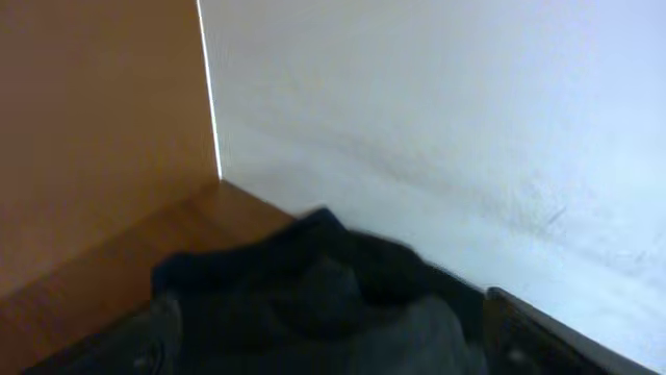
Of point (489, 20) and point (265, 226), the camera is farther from point (265, 226).
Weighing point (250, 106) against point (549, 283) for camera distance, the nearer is point (549, 283).
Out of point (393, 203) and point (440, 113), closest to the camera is point (440, 113).
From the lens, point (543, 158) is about 10.7 inches away.
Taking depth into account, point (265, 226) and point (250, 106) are 6.3 inches apart.
